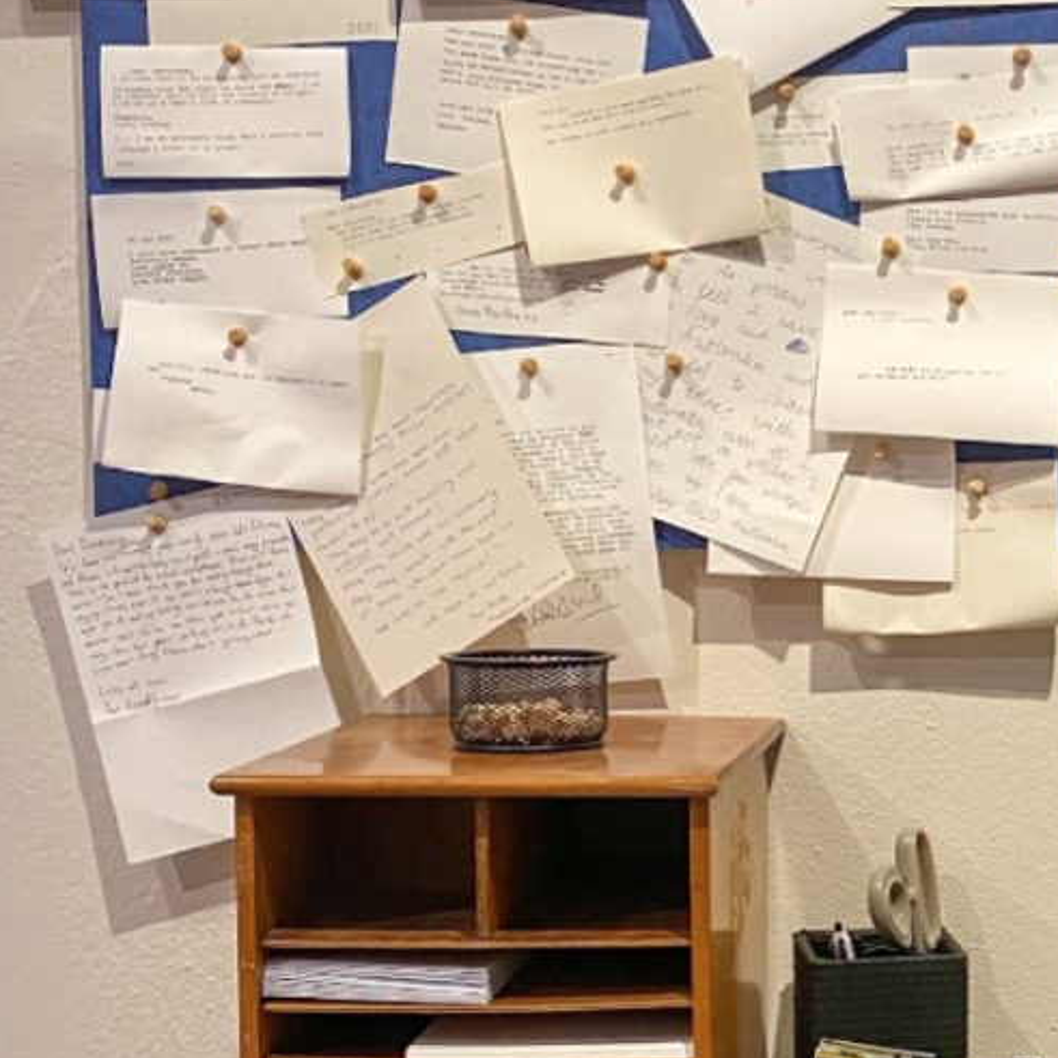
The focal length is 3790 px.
Input: Using depth, how far is the wooden desk organizer at [589, 940] from the cream note card at [429, 507]?
[1] 0.35 m
[2] 0.81 m
[3] 0.53 m
[4] 1.23 m
Output: 1
Input: how far away is the wooden desk organizer from the camera in this shot
[1] 2.01 m
[2] 4.21 m
Output: 1
Input: Depth reading at the cream note card at [429, 507]?
[1] 1.06 m
[2] 2.25 m
[3] 10.15 m
[4] 4.78 m
Output: 2
Input: does the camera sit more than 1 m from the point at [218, 488]
[1] Yes
[2] No
Output: 1
